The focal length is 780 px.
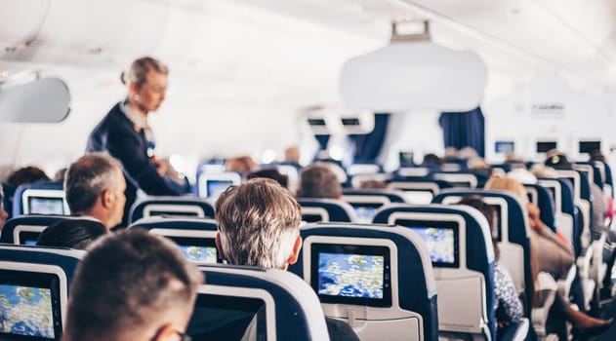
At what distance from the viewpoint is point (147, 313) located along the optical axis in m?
1.21

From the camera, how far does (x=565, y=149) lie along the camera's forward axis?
677 inches

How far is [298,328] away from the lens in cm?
161

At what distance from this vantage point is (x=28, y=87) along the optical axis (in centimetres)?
381

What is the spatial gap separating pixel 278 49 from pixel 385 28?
1296 millimetres

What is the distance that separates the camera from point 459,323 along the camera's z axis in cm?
364

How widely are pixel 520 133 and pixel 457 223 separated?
1447 cm

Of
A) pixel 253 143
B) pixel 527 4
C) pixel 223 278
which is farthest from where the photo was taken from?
pixel 253 143

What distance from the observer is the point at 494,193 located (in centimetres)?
449

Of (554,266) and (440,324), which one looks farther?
(554,266)

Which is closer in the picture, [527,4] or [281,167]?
[527,4]

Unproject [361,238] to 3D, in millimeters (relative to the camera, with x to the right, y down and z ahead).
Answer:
(195, 246, 2834)

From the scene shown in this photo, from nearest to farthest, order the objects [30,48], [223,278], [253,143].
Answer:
[223,278], [30,48], [253,143]

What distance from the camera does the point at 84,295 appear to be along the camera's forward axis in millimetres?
1229

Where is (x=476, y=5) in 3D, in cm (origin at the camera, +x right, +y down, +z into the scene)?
(150, -147, 695)

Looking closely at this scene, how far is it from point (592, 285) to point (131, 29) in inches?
168

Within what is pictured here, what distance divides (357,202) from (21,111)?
2.21 metres

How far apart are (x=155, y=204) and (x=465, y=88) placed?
2.42 m

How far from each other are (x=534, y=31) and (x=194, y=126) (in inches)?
226

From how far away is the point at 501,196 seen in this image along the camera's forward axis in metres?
4.49

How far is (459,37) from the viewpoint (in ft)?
31.9

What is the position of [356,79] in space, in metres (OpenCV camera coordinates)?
(0.37, -0.68, 5.86)

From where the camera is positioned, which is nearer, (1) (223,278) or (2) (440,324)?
(1) (223,278)
